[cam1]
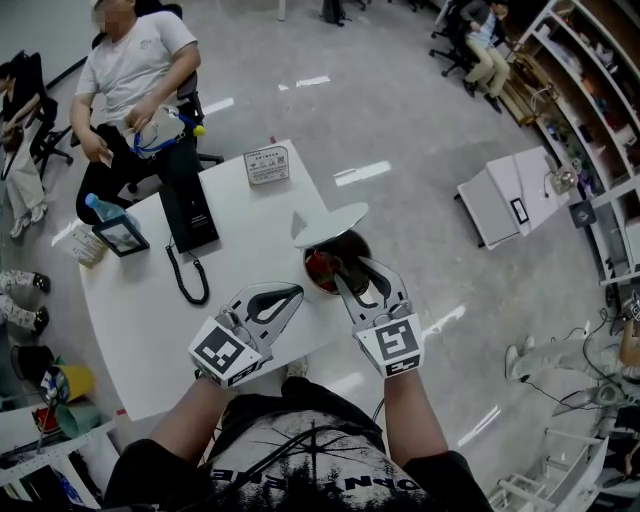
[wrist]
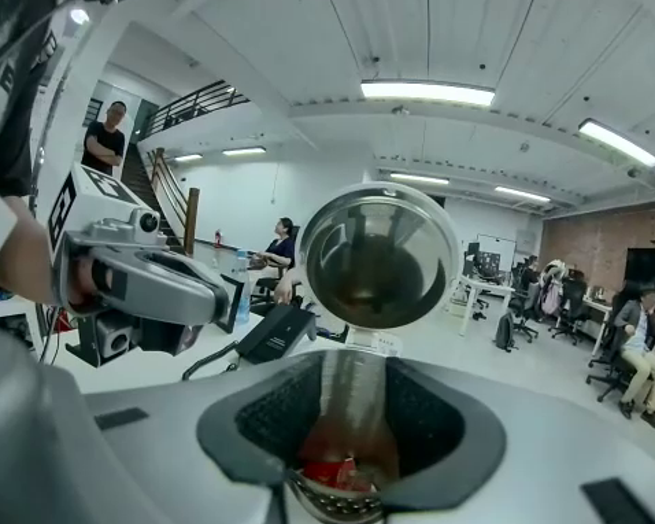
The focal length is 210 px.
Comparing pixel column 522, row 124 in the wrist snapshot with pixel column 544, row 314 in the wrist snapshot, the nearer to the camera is pixel column 522, row 124 in the wrist snapshot.
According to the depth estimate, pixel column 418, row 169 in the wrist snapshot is 3.92 m from the camera.
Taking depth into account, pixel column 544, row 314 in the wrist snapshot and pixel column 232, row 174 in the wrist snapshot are 6.88 m apart.
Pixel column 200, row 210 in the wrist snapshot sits 5.34 m from the camera.
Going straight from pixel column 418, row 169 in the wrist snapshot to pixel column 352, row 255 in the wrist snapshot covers 4.68 m.
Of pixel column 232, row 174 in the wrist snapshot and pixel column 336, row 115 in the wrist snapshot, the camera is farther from pixel column 232, row 174 in the wrist snapshot.
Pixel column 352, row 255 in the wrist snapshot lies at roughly 0.14 m from the camera.
